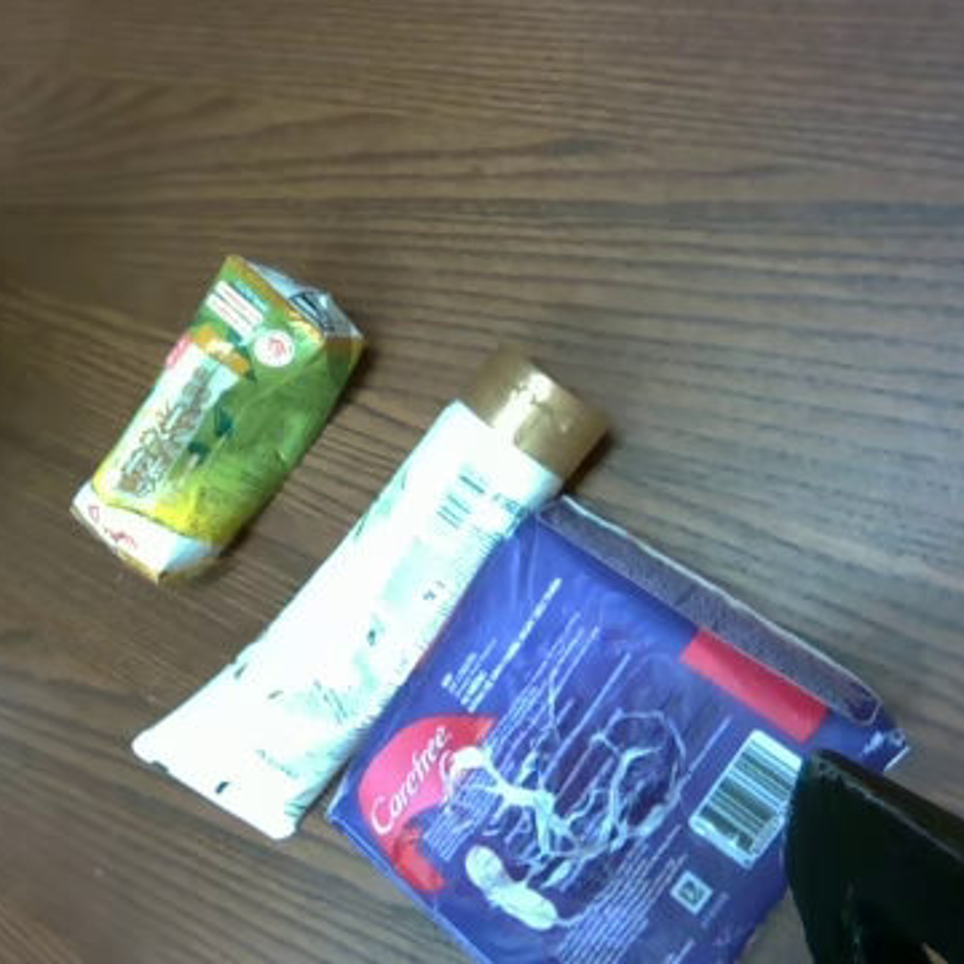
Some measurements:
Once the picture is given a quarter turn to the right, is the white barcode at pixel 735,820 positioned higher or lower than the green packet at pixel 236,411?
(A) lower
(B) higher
A
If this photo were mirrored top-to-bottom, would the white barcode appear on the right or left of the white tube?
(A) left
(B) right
B
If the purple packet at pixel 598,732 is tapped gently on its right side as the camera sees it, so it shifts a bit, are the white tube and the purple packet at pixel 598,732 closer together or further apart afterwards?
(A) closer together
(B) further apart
A
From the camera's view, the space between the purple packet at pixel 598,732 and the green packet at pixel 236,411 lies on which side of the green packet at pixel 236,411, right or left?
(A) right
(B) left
A
